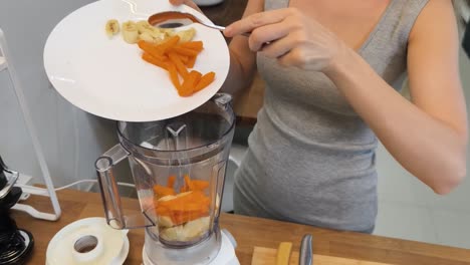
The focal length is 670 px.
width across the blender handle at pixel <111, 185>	3 centimetres
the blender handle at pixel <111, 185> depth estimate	107 centimetres
